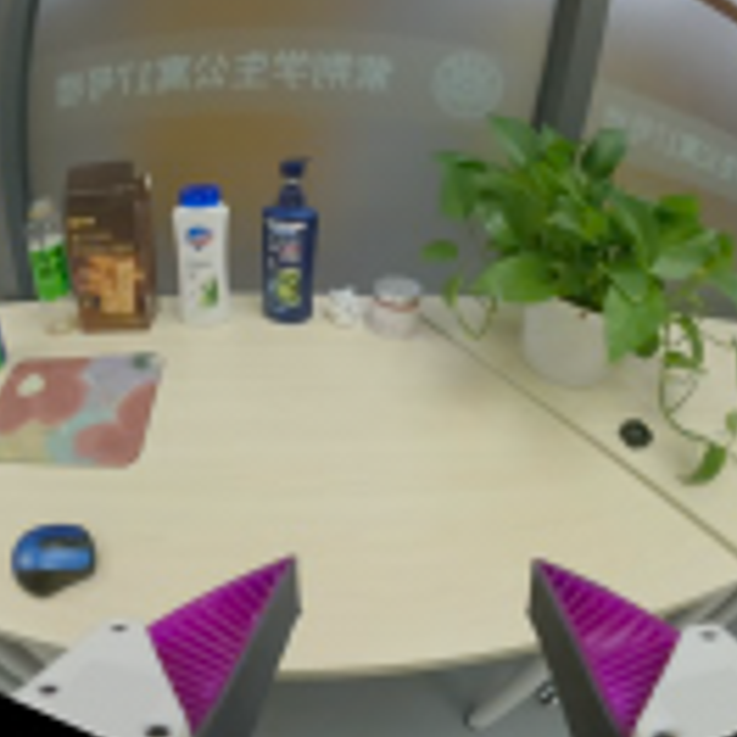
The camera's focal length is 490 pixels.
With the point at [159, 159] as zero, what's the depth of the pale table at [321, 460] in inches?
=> Depth difference is -8.7 inches.
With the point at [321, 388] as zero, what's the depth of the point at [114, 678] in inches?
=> Depth difference is -20.9 inches.
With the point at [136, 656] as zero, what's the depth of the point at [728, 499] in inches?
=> Depth difference is 16.1 inches.
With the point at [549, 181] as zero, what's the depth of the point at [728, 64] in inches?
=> Depth difference is 5.6 inches.
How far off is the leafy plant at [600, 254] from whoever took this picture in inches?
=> Its depth is about 20.7 inches.
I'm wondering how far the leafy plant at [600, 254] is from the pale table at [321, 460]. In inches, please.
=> Looks like 15.8 inches.
